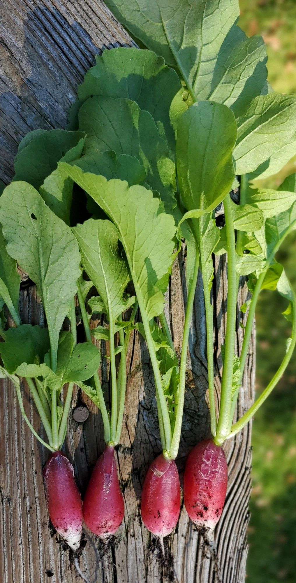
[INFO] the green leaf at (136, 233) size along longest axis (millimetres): 72
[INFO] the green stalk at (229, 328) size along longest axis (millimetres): 129
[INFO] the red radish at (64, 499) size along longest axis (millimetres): 51
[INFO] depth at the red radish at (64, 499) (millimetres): 255
